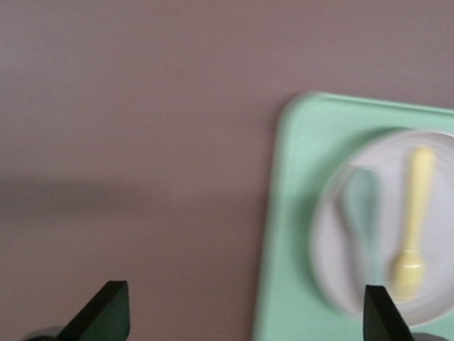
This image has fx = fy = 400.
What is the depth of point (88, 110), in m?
0.316
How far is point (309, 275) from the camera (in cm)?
37.5
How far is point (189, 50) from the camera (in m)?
0.327
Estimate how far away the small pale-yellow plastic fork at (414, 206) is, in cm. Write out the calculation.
Real size ≈ 15.4 cm
Opposite edges: (406, 300), (420, 147)
Apparent size = √((420 − 406)² + (300 − 147)²) = 154 px
Depth = focal length × real size ÷ apparent size = 400 × 15.4 ÷ 154 = 40.0 cm
